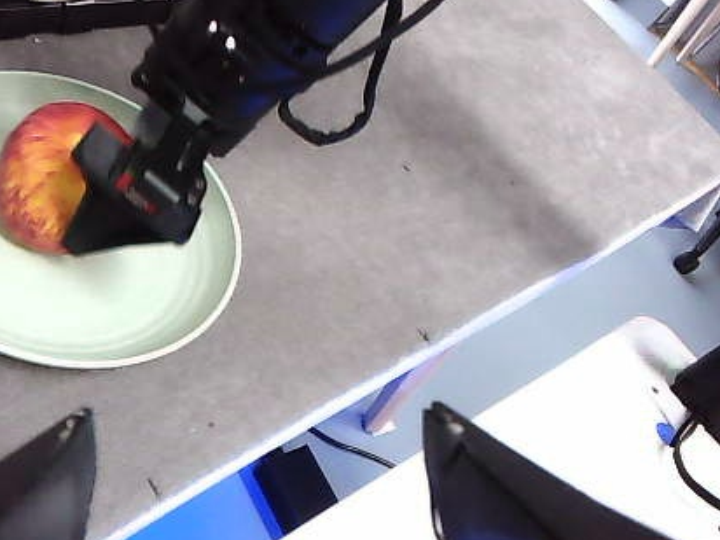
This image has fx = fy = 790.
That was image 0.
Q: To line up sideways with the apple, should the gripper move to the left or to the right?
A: Left.
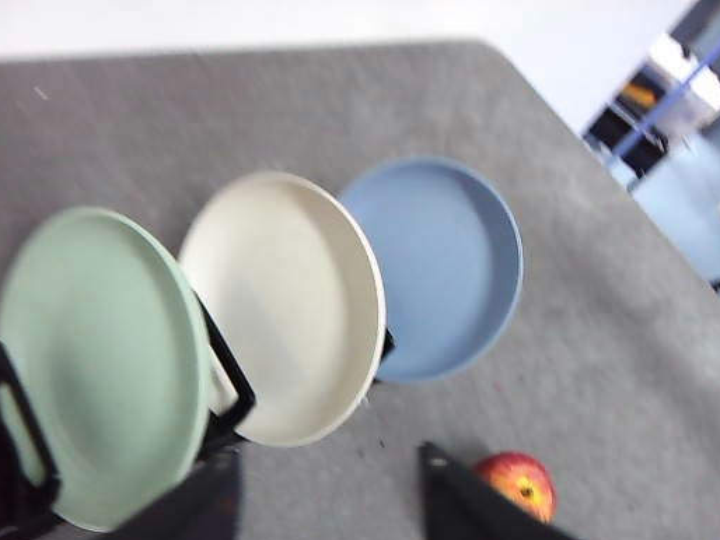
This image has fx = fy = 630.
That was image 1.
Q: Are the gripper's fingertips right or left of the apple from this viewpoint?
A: Left.
